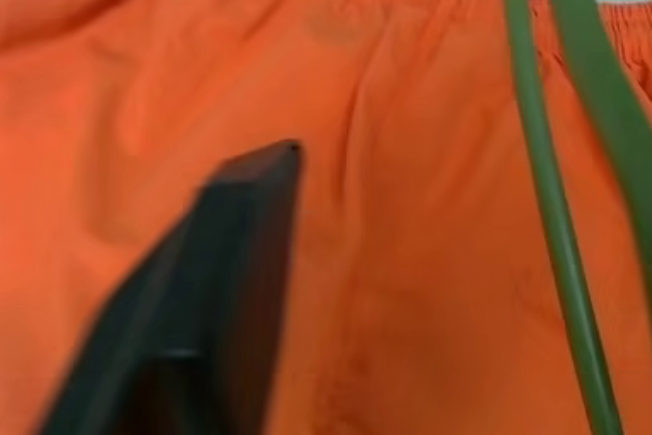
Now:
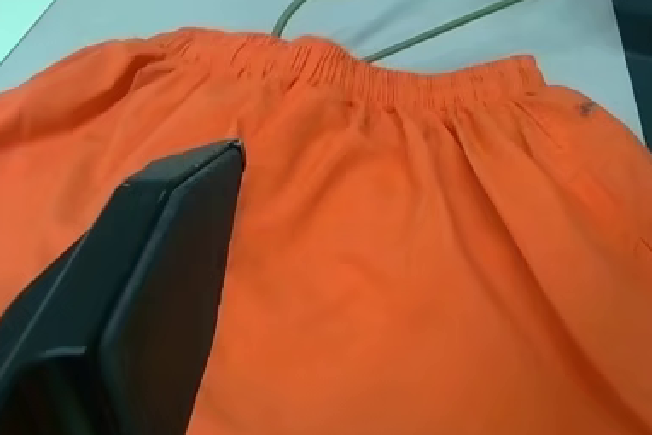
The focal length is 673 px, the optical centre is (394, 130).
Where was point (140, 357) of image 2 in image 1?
on the gripper
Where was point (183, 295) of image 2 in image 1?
on the gripper
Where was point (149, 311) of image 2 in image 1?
on the gripper
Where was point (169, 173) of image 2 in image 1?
on the gripper
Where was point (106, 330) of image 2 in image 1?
on the gripper
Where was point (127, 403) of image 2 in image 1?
on the gripper
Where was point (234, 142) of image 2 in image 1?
on the gripper
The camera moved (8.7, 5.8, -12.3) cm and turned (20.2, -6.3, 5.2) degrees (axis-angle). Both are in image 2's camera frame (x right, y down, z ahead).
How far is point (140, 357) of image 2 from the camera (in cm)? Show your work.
In image 1: it moves with the camera, so can't triangulate
Estimated depth ≈ 6.7 cm
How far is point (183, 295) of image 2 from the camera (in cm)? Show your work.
In image 1: it moves with the camera, so can't triangulate
Estimated depth ≈ 7.8 cm
